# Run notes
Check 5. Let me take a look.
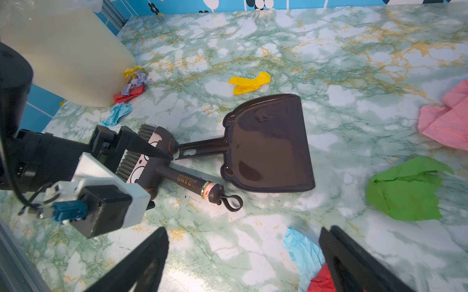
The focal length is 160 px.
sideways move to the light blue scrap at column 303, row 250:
7.2 centimetres right
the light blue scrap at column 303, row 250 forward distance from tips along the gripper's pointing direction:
6.2 centimetres
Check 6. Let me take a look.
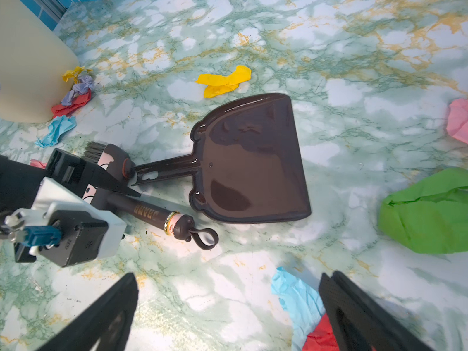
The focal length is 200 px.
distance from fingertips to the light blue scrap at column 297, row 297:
12.8 centimetres
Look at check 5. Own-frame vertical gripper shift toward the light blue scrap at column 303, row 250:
down
